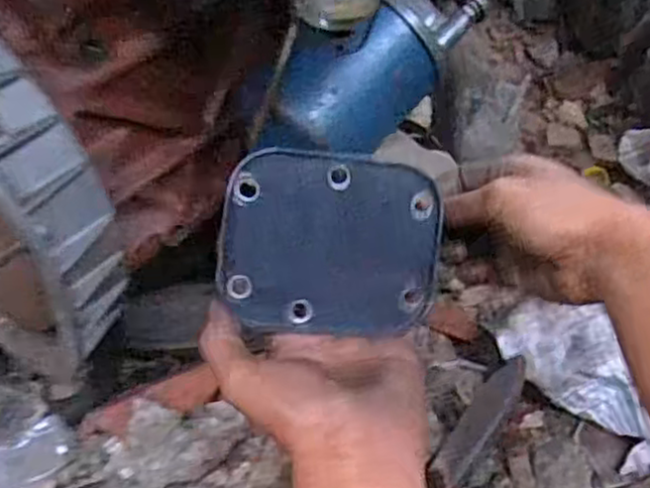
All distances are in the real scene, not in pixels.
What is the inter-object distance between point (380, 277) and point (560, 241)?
3.74 inches

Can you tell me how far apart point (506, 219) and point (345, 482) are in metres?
0.162

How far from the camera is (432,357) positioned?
0.668 m

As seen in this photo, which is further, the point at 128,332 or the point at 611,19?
the point at 611,19

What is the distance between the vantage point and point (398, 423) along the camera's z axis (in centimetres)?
33.3

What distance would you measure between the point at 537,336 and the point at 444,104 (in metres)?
0.275

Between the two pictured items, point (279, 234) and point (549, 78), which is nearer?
point (279, 234)

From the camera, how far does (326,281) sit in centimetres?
38.7

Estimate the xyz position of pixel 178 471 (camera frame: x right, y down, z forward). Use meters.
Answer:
(-0.129, 0.202, 0.645)

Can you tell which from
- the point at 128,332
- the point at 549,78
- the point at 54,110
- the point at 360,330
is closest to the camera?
the point at 360,330

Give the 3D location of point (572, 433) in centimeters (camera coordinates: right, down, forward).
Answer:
(22.5, 17.2, 65.8)

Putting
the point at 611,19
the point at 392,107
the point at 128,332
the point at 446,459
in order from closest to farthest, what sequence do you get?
the point at 392,107 < the point at 446,459 < the point at 128,332 < the point at 611,19

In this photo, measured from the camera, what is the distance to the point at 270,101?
0.502 metres

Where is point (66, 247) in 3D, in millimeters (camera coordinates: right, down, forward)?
(-169, 2, 476)

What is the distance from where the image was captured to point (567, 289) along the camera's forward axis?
384mm

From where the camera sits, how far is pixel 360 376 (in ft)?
1.126

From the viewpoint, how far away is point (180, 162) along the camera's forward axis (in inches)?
23.05

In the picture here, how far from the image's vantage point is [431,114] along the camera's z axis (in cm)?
79.0

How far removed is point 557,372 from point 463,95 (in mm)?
310

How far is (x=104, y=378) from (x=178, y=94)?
0.297m

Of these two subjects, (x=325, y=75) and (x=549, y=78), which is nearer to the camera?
(x=325, y=75)

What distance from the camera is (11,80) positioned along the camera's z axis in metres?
0.445

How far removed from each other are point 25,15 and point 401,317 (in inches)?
11.98
